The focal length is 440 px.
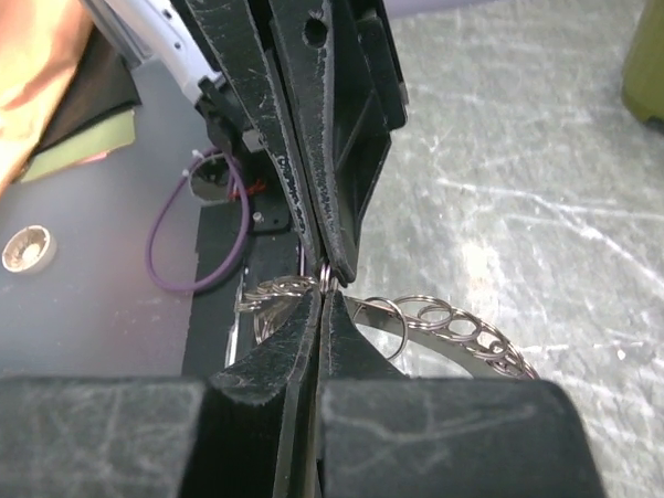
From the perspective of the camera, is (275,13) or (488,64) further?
(488,64)

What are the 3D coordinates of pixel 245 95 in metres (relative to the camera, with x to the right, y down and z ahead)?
(-0.029, -0.052, 0.145)

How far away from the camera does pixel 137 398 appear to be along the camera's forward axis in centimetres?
3.4

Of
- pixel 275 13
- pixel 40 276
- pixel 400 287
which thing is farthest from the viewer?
pixel 40 276

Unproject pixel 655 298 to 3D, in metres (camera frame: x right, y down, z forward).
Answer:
(0.293, 0.045, 0.384)

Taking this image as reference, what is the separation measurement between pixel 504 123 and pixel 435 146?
8.6 cm

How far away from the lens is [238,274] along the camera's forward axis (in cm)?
48.0

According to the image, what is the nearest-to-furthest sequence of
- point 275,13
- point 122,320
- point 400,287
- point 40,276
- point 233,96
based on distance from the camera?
1. point 275,13
2. point 233,96
3. point 400,287
4. point 122,320
5. point 40,276

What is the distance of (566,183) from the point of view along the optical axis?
45.7cm

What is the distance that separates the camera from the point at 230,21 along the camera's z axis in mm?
140

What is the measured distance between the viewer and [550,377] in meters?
0.373

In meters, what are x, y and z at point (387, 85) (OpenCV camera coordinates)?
(0.023, -0.067, 0.177)

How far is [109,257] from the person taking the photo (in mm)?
530

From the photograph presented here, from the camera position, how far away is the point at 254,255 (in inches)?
19.26

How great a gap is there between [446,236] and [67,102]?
2.064 feet

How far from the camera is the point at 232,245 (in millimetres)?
497

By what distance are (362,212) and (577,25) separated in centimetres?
57.5

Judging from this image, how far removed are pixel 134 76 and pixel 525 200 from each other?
618 mm

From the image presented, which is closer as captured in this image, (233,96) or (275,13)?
(275,13)

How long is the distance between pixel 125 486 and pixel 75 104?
2.606 ft

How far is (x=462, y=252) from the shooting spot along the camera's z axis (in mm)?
444

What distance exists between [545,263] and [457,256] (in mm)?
83

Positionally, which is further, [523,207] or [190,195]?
[190,195]
